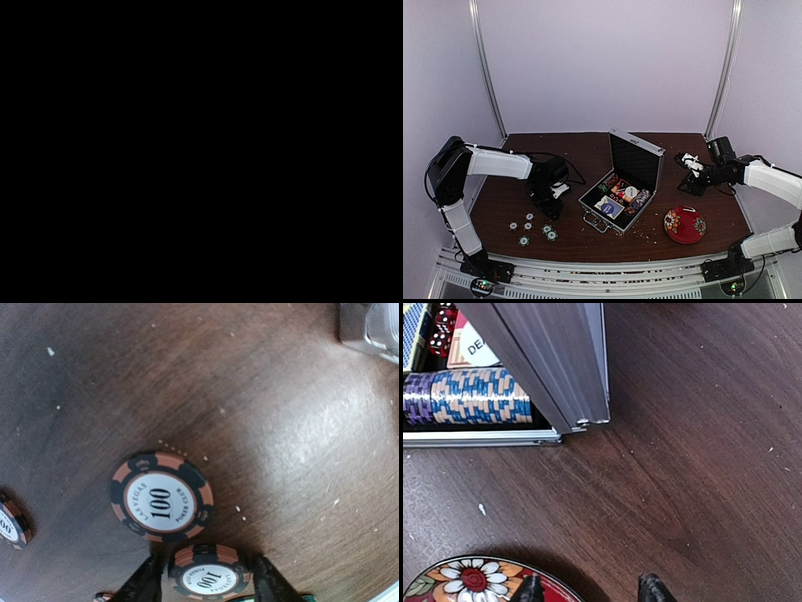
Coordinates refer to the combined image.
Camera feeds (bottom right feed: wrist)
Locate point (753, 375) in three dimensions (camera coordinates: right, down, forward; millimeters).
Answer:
(135, -66, 243)

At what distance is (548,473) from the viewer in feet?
0.70

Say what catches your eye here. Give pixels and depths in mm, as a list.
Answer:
- red bowl (429, 594): 177 mm

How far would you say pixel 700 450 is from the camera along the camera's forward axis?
0.739ft

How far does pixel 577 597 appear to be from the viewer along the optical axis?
0.584ft

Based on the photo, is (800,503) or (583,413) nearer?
(583,413)

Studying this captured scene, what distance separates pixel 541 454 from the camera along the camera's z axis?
21.6 cm

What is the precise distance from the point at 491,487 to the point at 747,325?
0.891ft

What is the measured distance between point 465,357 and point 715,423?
7.79 inches

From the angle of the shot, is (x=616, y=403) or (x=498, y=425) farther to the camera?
(x=616, y=403)

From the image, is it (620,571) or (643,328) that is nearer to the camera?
(620,571)

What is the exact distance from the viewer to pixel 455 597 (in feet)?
0.60

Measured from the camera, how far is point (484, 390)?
6.99 inches

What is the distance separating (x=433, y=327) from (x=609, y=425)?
0.17 meters

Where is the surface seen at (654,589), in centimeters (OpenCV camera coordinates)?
(1.6, 4.1, 8.3)

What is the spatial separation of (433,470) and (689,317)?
10.00 inches

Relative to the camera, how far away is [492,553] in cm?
19.9

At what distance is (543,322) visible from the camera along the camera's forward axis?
76 mm
